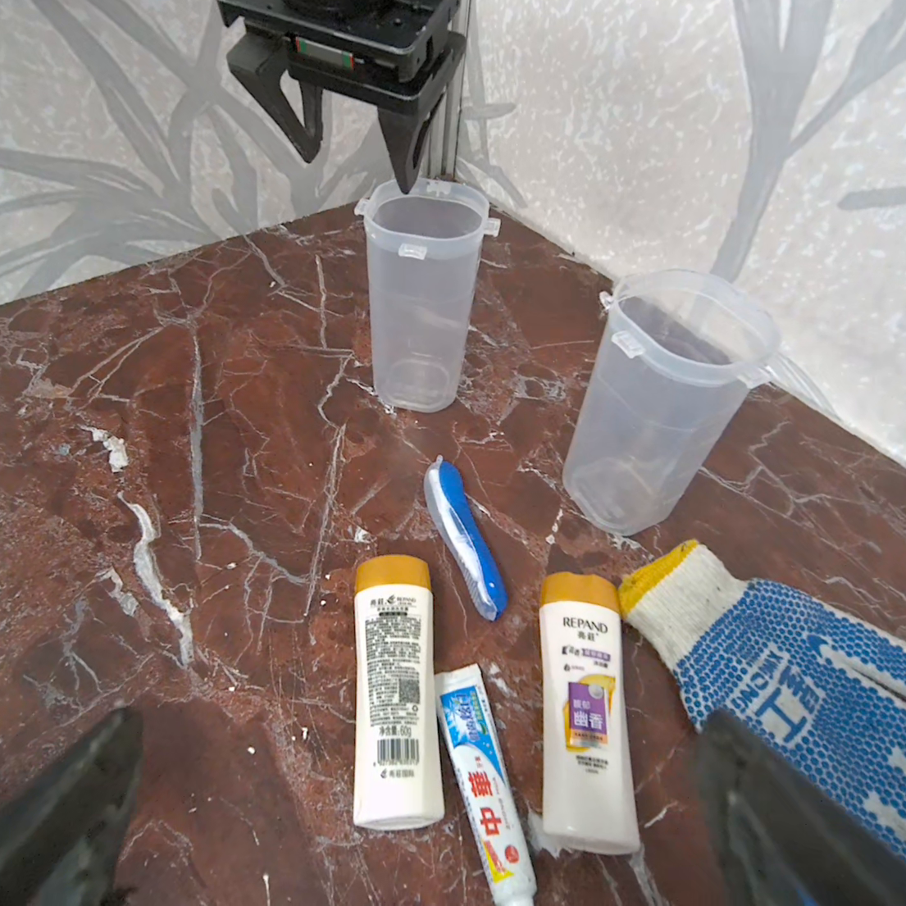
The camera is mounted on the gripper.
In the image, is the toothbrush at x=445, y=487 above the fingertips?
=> yes
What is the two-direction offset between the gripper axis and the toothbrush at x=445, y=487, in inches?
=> 0.7 in right, 4.3 in down
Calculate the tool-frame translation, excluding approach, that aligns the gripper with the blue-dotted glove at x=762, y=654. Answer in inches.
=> 7.5 in right, 6.2 in down
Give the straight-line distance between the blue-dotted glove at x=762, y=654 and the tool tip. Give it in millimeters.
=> 292 mm
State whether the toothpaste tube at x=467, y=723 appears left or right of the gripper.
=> right
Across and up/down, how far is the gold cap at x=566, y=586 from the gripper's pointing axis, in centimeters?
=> 8.3 cm right, 12.9 cm down
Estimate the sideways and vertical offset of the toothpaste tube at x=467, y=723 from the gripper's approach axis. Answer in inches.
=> 1.0 in right, 6.2 in down
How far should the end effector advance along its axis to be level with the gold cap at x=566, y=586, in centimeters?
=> 17.6 cm
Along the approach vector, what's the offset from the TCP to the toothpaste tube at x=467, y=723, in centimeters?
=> 11.8 cm
